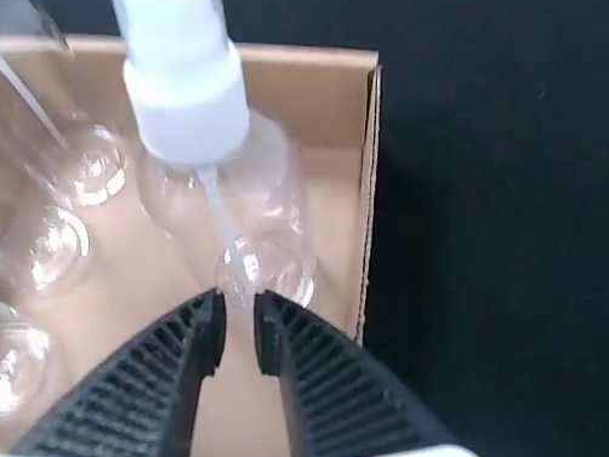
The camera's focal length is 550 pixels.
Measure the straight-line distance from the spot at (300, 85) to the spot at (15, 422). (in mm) Around 155 millimetres, point to point.
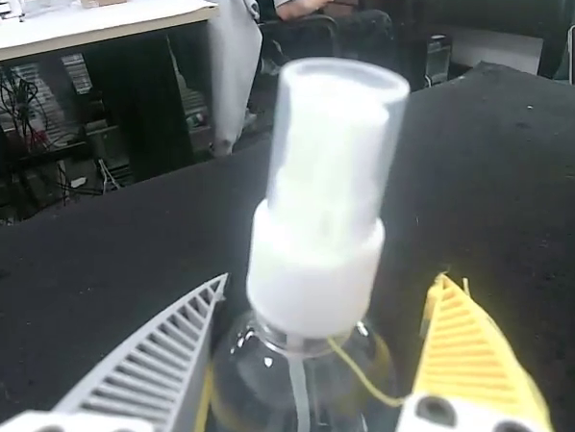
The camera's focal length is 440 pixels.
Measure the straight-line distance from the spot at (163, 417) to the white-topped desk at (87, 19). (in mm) Around 946 millimetres, point to point.
